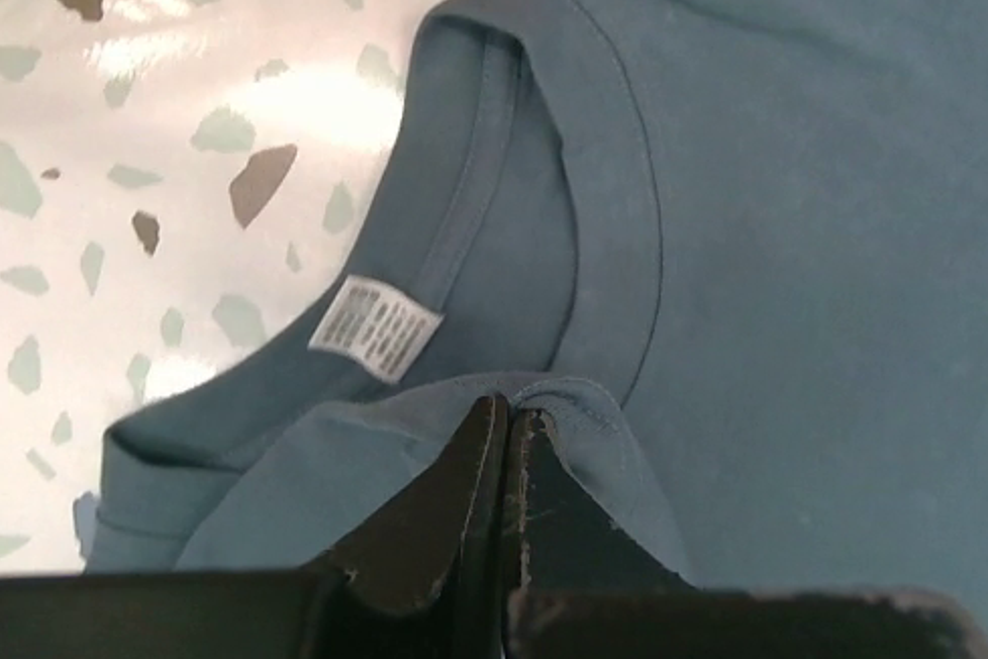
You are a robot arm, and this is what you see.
Prompt: Would you mind estimating how wide the white label located at (374, 328) is? Don't use digits.
Response: Twenty-nine millimetres.

Prompt: How far into the scene is the collar located at (603, 184), counting from the camera? Don't use digits.
Response: Two hundred thirty-two millimetres.

Prompt: Any idea how far the white label located at (374, 328) is from the collar located at (603, 184)? Don't use digits.
Response: Eighty millimetres.

Prompt: distance from camera to the white label located at (374, 328)? Don't use digits.
Response: Two hundred thirty-three millimetres.

